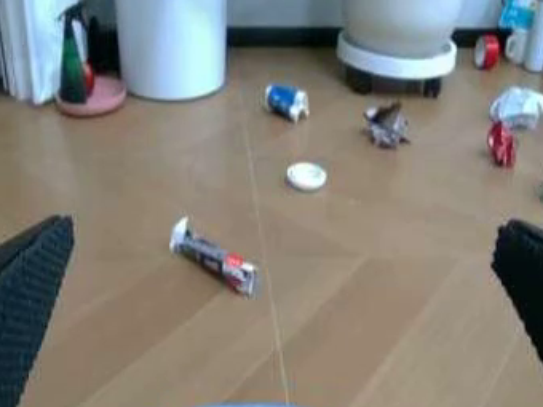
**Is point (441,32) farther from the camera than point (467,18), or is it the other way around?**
point (467,18)

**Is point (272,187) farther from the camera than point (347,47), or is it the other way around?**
point (347,47)

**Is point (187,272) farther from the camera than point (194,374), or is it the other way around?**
point (187,272)

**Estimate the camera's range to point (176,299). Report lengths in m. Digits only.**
0.90

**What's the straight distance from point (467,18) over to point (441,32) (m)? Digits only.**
0.62

